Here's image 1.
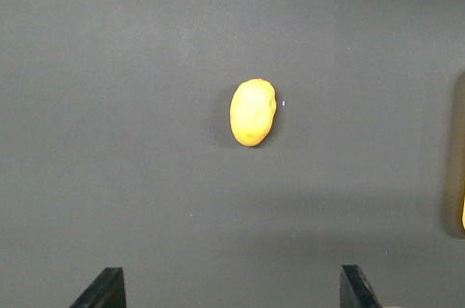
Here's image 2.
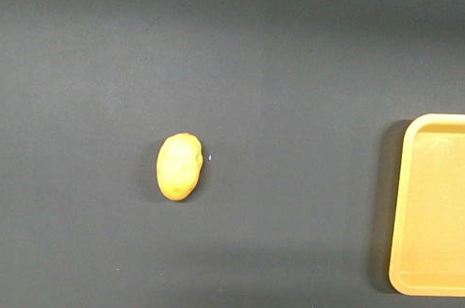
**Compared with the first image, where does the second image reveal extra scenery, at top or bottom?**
Top

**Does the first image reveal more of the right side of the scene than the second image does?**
No

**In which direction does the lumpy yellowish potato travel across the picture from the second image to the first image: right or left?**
Right

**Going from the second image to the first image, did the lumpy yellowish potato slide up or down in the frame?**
Up

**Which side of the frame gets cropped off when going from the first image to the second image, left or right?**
Left

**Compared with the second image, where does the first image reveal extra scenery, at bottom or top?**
Bottom

